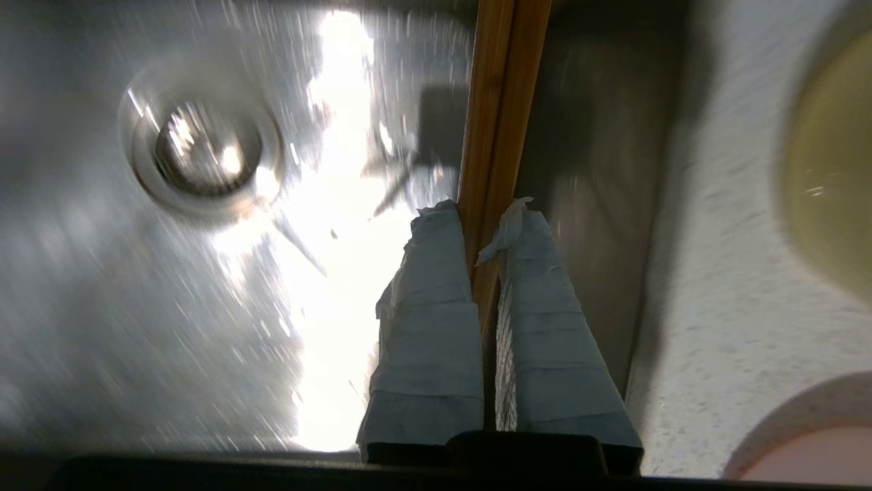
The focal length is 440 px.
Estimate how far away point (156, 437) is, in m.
0.38
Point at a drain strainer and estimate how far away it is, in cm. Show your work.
Position in the image: (210, 178)
Edges: (128, 148), (277, 132)
Apparent size = sqrt((277 - 128)^2 + (148 - 132)^2) = 150 px
Physical size ≈ 12.1 cm
Depth = focal length * physical size / apparent size = 440 * 12.1 / 150 = 35.5 cm
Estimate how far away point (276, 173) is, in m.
0.36
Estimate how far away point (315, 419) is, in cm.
38.0
